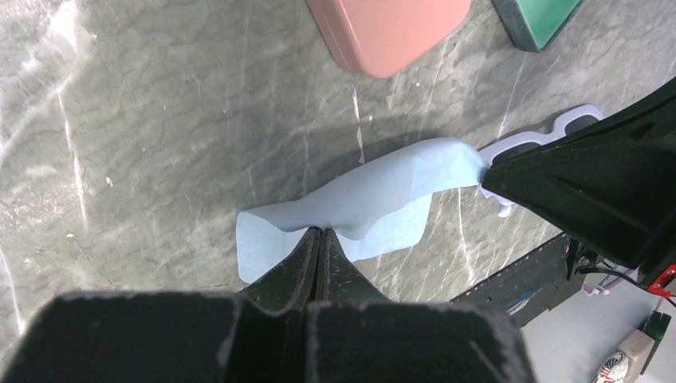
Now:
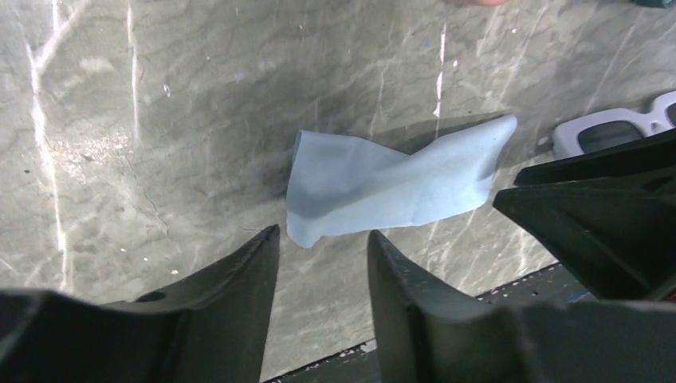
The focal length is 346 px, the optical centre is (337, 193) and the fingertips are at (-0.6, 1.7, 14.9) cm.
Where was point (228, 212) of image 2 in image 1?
[181, 275]
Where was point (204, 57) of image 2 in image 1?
[140, 149]
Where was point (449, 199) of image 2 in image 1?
[389, 234]
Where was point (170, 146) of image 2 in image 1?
[118, 227]
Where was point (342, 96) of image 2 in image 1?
[272, 161]
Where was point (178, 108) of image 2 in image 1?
[121, 194]
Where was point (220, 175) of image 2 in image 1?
[169, 244]
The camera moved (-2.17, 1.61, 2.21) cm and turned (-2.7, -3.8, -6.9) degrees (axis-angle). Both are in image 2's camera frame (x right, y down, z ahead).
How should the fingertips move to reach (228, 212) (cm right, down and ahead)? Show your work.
Match in image 1: (181, 275)
Lens distortion: small
Corrected for the turn = (181, 275) rotated by (2.7, 3.8, 6.9) degrees = (202, 239)
Parallax in y = 239 - 212 = 27 px
Pixels from centre = 239 - 193 = 46 px
Depth = (focal length * move down - pixels from centre * move ahead) / parallax = (346 * 1.61 - 46 * 2.21) / 27 = (557.06 - 101.66) / 27 = 455.4 / 27 = 16.9 cm
Right of the camera = (x - centre x) * depth / focal length = (228 - 337) * 16.9 / 346 = -5.3 cm
Down from the camera = (y - centre y) * depth / focal length = (212 - 193) * 16.9 / 346 = 0.9 cm
Offset = (right, down, depth) - fingertips = (-5.3, 0.9, 16.9) - (-0.6, 1.7, 14.9) = (-4.7, -0.8, 2.0) cm
Between the fingers? no
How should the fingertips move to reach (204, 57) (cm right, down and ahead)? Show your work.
Match in image 1: (140, 149)
Lens distortion: small
Corrected for the turn = (140, 149) rotated by (2.7, 3.8, 6.9) degrees = (175, 113)
Parallax in y = 113 - 57 = 56 px
Pixels from centre = 113 - 193 = -80 px
Depth = (focal length * move down - pixels from centre * move ahead) / parallax = (346 * 1.61 - (-80) * 2.21) / 56 = (557.06 - (-176.8)) / 56 = 733.86 / 56 = 13.1 cm
Right of the camera = (x - centre x) * depth / focal length = (204 - 337) * 13.1 / 346 = -5.0 cm
Down from the camera = (y - centre y) * depth / focal length = (57 - 193) * 13.1 / 346 = -5.1 cm
Offset = (right, down, depth) - fingertips = (-5.0, -5.1, 13.1) - (-0.6, 1.7, 14.9) = (-4.4, -6.8, -1.8) cm
Between the fingers? no
